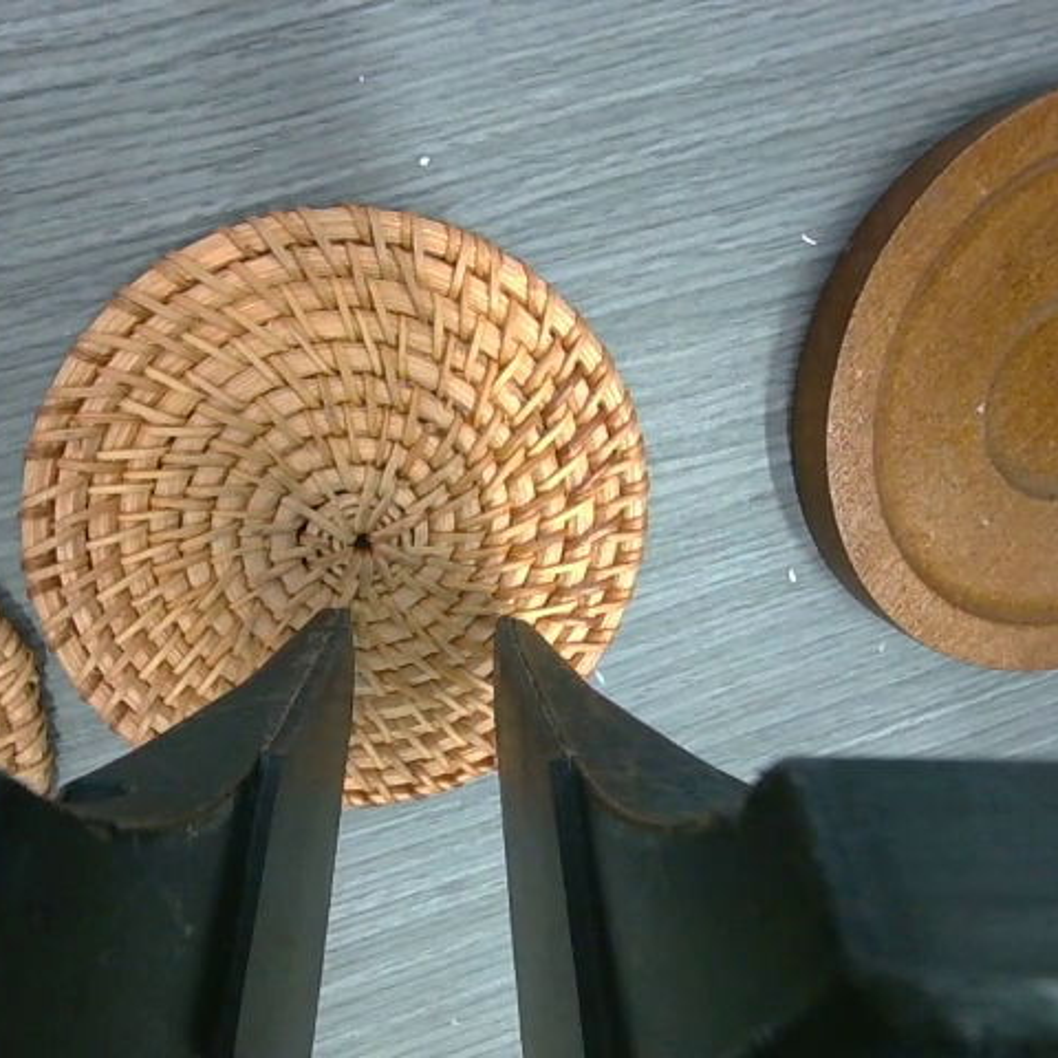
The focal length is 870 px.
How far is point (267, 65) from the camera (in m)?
0.130
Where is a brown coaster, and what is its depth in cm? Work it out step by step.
Location: (966, 408)
Edges: (964, 128), (964, 657)
Span in pixels = 657 - 128 = 529 px
Physical span: about 9.7 cm
Depth = focal length * physical span / span in pixels = 870 * 9.7 / 529 = 16.0 cm
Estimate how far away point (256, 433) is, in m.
0.134
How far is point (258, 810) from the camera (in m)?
0.074
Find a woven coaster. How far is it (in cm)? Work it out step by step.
Location: (344, 406)
Edges: (42, 411), (633, 580)
Span in pixels = sqrt((633 - 42)^2 + (580 - 411)^2) = 615 px
Physical span: about 9.8 cm
Depth = focal length * physical span / span in pixels = 870 * 9.8 / 615 = 13.9 cm
